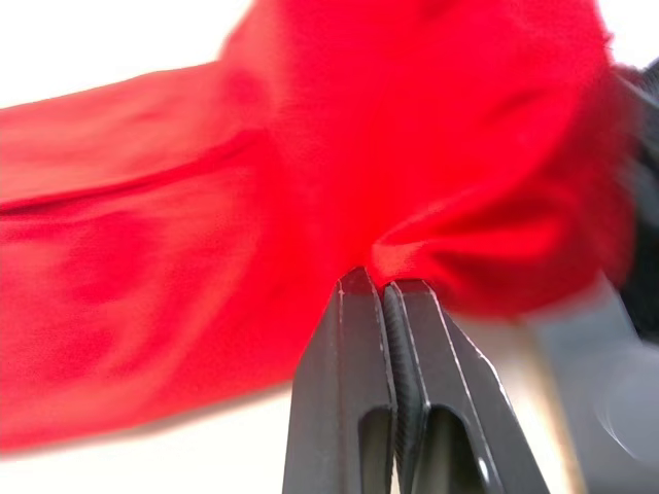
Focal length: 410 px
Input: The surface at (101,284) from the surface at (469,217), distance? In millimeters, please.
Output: 124
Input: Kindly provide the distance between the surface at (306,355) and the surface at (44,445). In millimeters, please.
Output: 106
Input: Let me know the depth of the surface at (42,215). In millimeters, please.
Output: 162
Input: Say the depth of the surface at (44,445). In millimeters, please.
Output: 121
